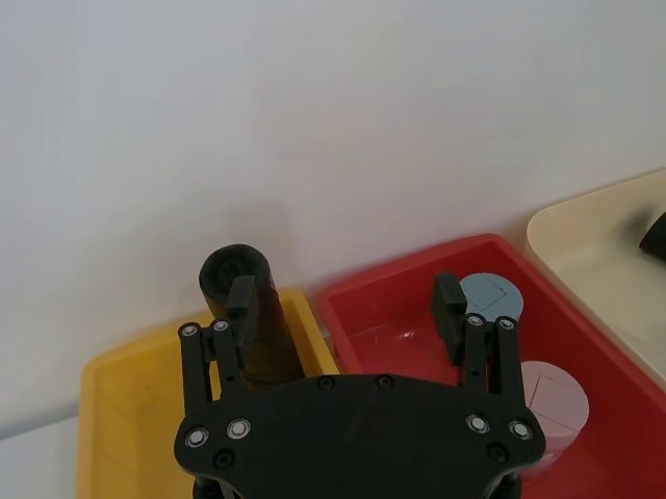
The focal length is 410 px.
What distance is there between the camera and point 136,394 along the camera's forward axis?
346 mm

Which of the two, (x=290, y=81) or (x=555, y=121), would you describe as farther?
(x=555, y=121)

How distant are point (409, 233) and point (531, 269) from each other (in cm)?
10.8

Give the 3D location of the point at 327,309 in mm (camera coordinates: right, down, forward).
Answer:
(-4, 49, 341)

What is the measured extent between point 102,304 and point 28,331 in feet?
0.19

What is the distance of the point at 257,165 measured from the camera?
0.877ft

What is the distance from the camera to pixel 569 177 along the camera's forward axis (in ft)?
1.27

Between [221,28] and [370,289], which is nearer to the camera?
[221,28]

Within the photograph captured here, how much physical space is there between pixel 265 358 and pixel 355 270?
4.88 inches

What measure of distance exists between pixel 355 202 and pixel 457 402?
0.727 feet

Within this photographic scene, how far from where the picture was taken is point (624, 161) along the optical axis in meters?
0.40

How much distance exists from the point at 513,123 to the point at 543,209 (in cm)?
11.8

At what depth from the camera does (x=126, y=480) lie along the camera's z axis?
295 mm

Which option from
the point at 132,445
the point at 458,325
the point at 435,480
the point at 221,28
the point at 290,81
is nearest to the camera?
the point at 435,480

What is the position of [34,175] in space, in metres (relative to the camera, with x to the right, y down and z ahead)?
(-0.168, -0.043, 0.229)

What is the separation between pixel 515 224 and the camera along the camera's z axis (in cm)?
39.8

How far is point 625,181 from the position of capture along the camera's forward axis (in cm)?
42.2

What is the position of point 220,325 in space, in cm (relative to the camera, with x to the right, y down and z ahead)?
(-4.0, 2.7, 14.6)

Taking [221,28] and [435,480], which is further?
[221,28]

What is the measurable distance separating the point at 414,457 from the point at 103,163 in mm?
231

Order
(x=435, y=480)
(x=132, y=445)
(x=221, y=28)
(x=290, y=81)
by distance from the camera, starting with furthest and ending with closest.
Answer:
1. (x=132, y=445)
2. (x=290, y=81)
3. (x=221, y=28)
4. (x=435, y=480)

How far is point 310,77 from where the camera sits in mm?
240

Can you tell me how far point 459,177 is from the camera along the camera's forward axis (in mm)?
334
